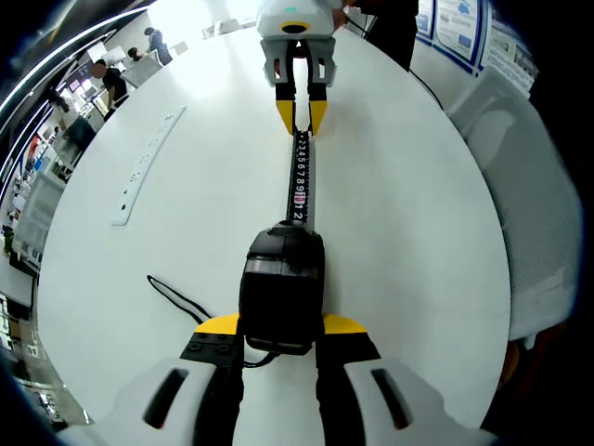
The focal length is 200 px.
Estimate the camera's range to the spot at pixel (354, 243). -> 7.1 inches
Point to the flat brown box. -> no flat brown box in this image
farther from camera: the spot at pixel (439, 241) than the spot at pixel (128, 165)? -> no
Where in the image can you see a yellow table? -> not found
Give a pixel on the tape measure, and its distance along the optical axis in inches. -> (283, 280), 3.4 inches
